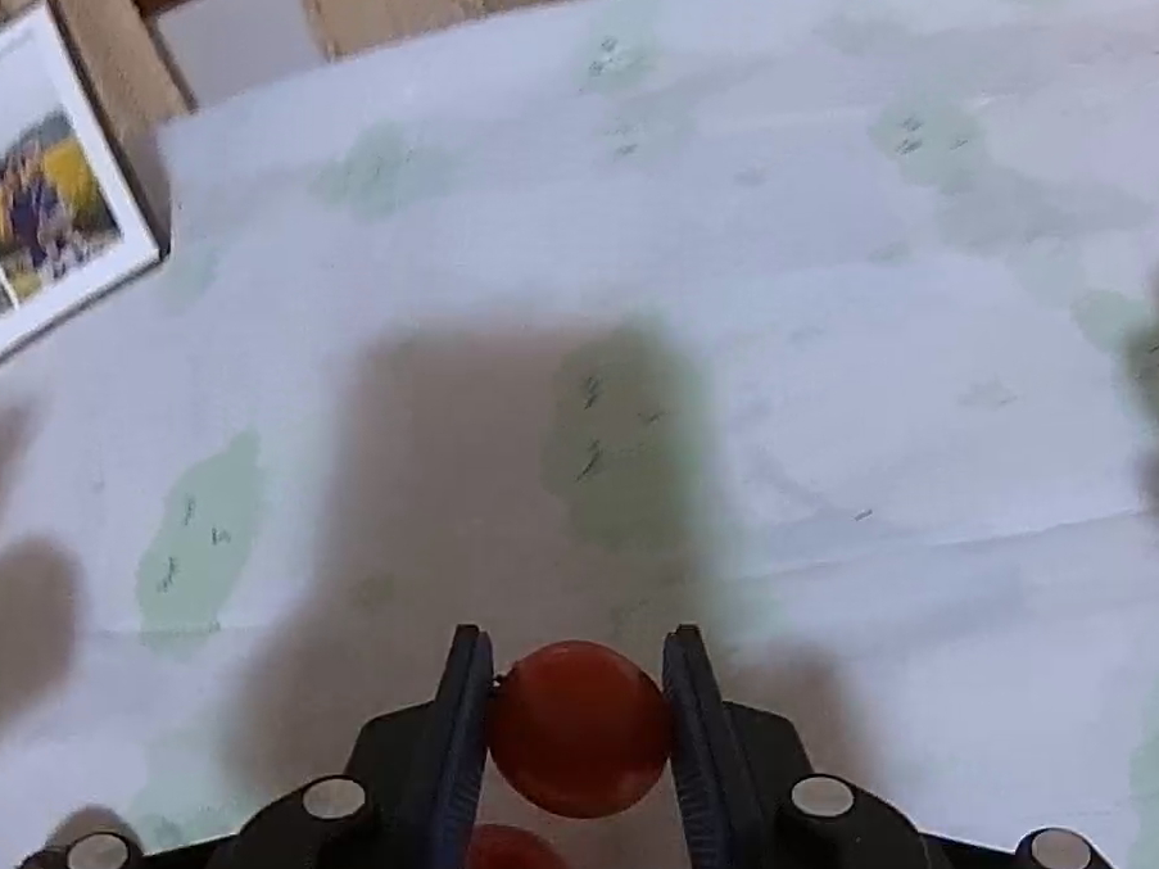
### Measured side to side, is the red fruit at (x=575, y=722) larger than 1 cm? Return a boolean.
True

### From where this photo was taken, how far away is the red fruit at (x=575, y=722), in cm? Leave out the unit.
10.7

